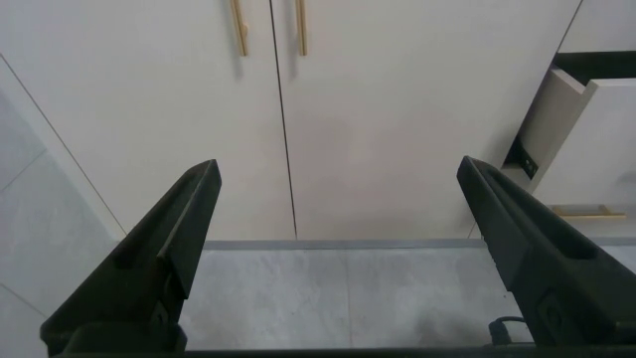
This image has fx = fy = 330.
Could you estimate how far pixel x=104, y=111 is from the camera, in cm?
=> approximately 50.6 cm
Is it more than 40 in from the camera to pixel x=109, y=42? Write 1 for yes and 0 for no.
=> 0
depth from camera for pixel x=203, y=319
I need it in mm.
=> approximately 711 mm
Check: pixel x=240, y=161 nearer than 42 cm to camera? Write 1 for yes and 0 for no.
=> 0
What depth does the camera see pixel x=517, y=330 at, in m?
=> approximately 0.671 m
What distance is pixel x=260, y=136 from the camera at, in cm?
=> approximately 54.5 cm
